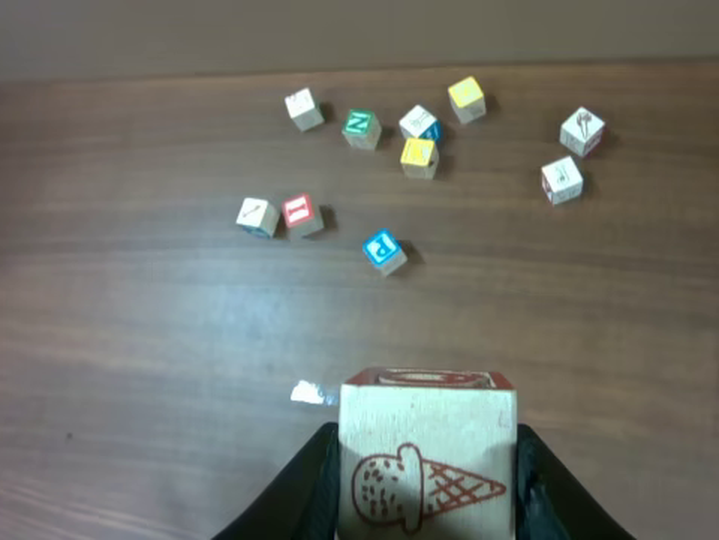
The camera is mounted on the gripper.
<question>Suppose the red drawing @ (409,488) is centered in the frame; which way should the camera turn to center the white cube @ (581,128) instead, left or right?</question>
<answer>Right</answer>
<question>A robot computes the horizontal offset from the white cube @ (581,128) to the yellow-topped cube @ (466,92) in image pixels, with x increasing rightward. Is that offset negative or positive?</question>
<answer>Negative</answer>
